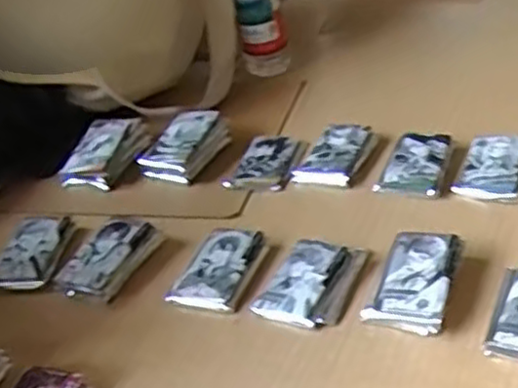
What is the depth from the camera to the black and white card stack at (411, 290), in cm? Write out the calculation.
Opposite edges: (423, 232), (398, 329)
Physical span across the view ≈ 8.2 cm
Span in the image = √((423 − 398)² + (329 − 232)²) = 100 px
Focal length ≈ 710 px
Depth = focal length × physical span ÷ span in the image = 710 × 8.2 ÷ 100 = 58.2 cm
